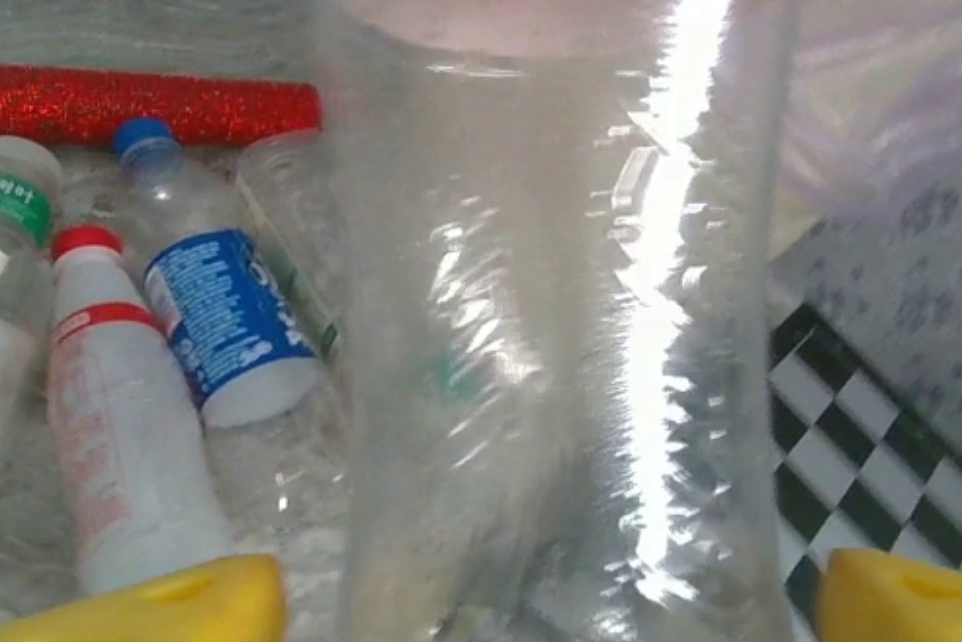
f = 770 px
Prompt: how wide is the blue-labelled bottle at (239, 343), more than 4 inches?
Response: no

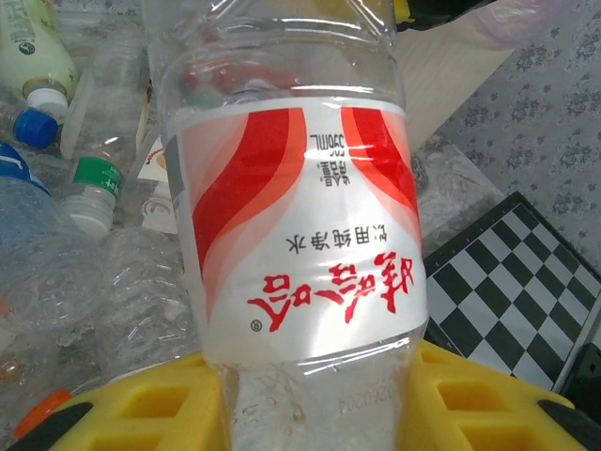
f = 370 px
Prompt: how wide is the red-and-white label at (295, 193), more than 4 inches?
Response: no

